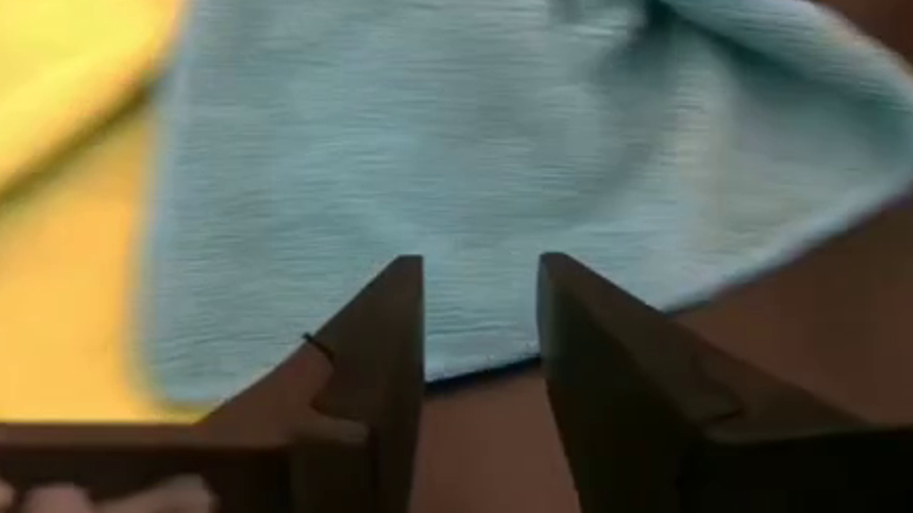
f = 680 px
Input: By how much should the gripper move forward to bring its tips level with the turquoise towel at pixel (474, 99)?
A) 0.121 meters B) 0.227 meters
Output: A
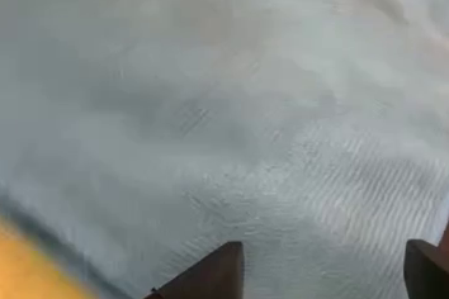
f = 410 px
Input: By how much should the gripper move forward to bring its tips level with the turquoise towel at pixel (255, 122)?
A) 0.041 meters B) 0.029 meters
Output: A
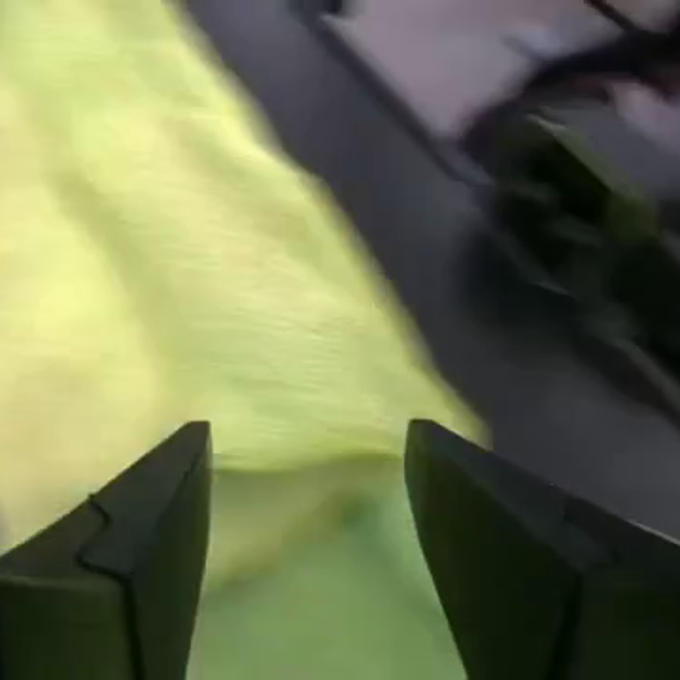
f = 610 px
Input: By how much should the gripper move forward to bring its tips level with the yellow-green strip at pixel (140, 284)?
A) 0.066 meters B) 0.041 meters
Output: A
